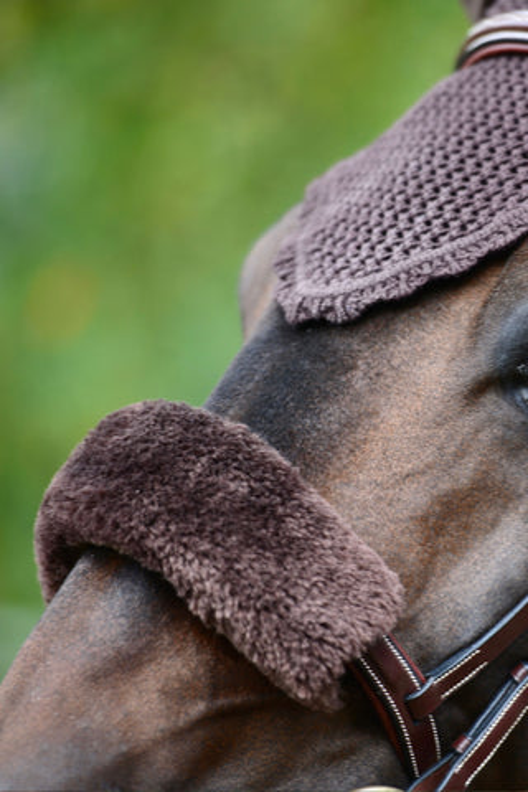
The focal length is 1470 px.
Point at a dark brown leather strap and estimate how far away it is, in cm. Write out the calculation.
Location: (393, 707)
Edges: (375, 644), (424, 771)
Apparent size = sqrt((424 - 375)^2 + (771 - 644)^2) = 136 px
Physical size ≈ 7.6 cm
Depth = focal length * physical size / apparent size = 1470 * 7.6 / 136 = 82.1 cm
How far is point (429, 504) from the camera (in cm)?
83.3
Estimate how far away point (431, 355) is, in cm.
85.1
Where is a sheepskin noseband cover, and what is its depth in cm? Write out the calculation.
Location: (225, 540)
Edges: (76, 447), (377, 636)
Apparent size = sqrt((377 - 76)^2 + (636 - 447)^2) = 355 px
Physical size ≈ 18.9 cm
Depth = focal length * physical size / apparent size = 1470 * 18.9 / 355 = 78.3 cm
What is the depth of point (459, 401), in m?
0.843
